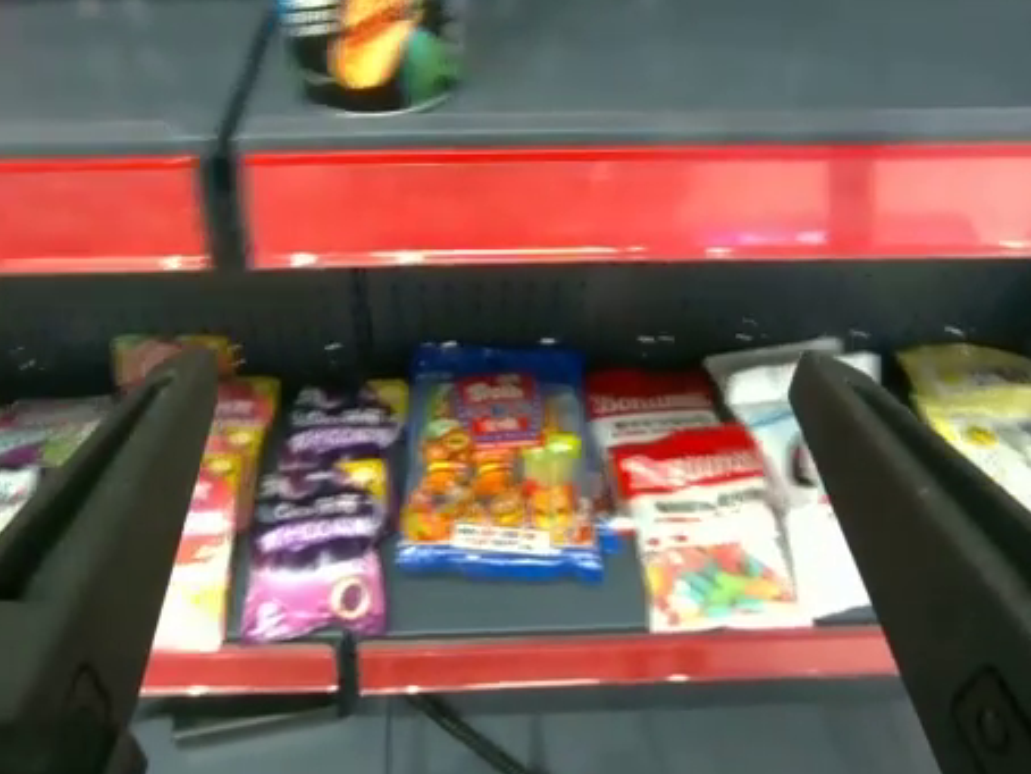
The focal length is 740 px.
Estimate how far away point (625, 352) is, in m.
0.74
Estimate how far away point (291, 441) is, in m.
0.66
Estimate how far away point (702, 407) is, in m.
0.68
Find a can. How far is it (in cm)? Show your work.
Pixel: (371, 35)
Endpoints: (289, 49), (459, 49)
Size in pixels = 459 - 289 = 170 px
Actual size ≈ 6.2 cm
Distance from the camera = focal length · actual size / size in pixels = 740 · 6.2 / 170 = 27.0 cm
